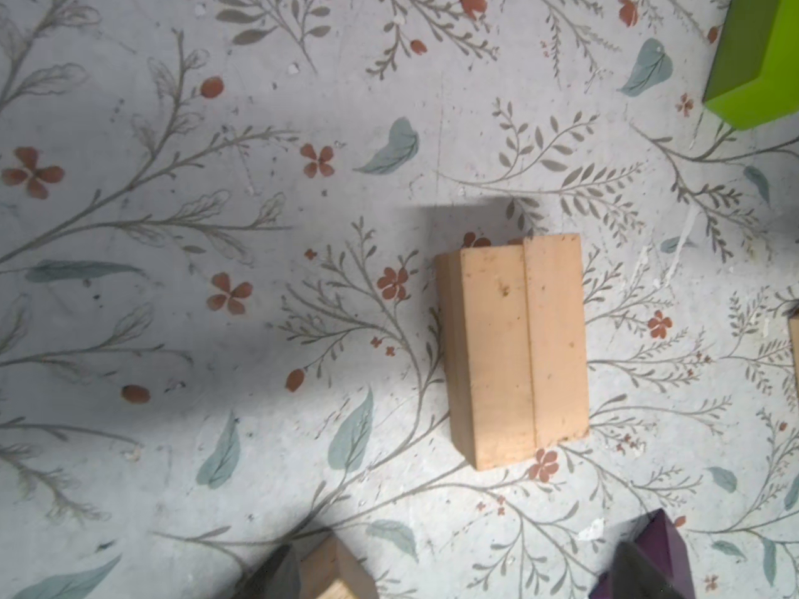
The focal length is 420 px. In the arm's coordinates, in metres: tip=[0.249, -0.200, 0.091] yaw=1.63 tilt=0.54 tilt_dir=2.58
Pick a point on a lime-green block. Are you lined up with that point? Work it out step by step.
Lime-green block: at (782, 0)
Going straight down, the gripper lands at: (383, 455)
Offset right in the picture ~ 0.174 m
Offset up in the picture ~ 0.184 m
Picture right, in the arm's axes = (cos(yaw), sin(yaw)) = (cos(1.63), sin(1.63)) = (-0.059, 0.998)
Picture up, in the arm's axes = (-sin(yaw), cos(yaw)) = (-0.998, -0.059)
Move = offset right * picture right + offset up * picture up = 0.174 * (-0.059, 0.998) + 0.184 * (-0.998, -0.059) = (-0.194, 0.163) m
Target = tip + move = (0.249, -0.200) + (-0.194, 0.163) = (0.055, -0.037) m
Length of the move = sqrt((-0.194)**2 + 0.163**2) = 0.253 m
Lined up (within 0.02 m)? 0.253 >= 0.02, so no
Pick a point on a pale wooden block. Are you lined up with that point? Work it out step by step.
Pale wooden block: at (481, 283)
Going straight down, the gripper lands at: (383, 455)
Offset right in the picture ~ 0.030 m
Offset up in the picture ~ 0.063 m
Picture right, in the arm's axes = (cos(yaw), sin(yaw)) = (cos(1.63), sin(1.63)) = (-0.059, 0.998)
Picture up, in the arm's axes = (-sin(yaw), cos(yaw)) = (-0.998, -0.059)
Move = offset right * picture right + offset up * picture up = 0.030 * (-0.059, 0.998) + 0.063 * (-0.998, -0.059) = (-0.065, 0.026) m
Target = tip + move = (0.249, -0.200) + (-0.065, 0.026) = (0.184, -0.174) m
Length of the move = sqrt((-0.065)**2 + 0.026**2) = 0.070 m
Lined up (within 0.02 m)? 0.070 >= 0.02, so no
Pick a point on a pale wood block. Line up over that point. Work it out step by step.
Pale wood block: at (552, 254)
Going straight down, the gripper lands at: (383, 455)
Offset right in the picture ~ 0.057 m
Offset up in the picture ~ 0.074 m
Picture right, in the arm's axes = (cos(yaw), sin(yaw)) = (cos(1.63), sin(1.63)) = (-0.059, 0.998)
Picture up, in the arm's axes = (-sin(yaw), cos(yaw)) = (-0.998, -0.059)
Move = offset right * picture right + offset up * picture up = 0.057 * (-0.059, 0.998) + 0.074 * (-0.998, -0.059) = (-0.077, 0.053) m
Target = tip + move = (0.249, -0.200) + (-0.077, 0.053) = (0.172, -0.147) m
Length of the move = sqrt((-0.077)**2 + 0.053**2) = 0.093 m
Lined up before the move (within 0.02 m)? 0.093 >= 0.02, so no
